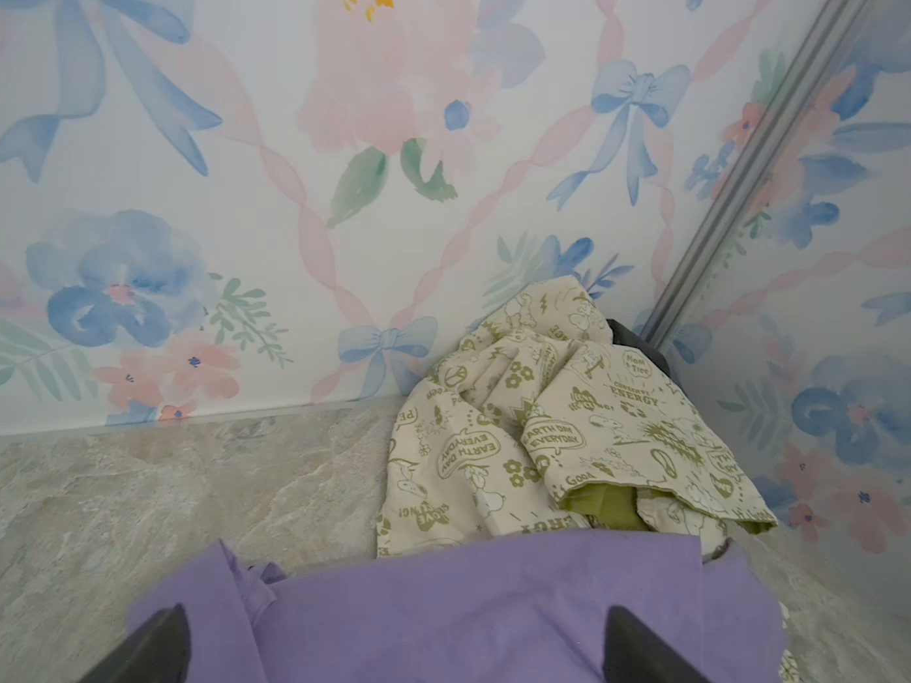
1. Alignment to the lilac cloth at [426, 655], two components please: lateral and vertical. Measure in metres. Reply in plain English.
0.029 m to the right and 0.239 m down in the gripper frame.
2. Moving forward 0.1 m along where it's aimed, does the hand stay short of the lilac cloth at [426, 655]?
Yes
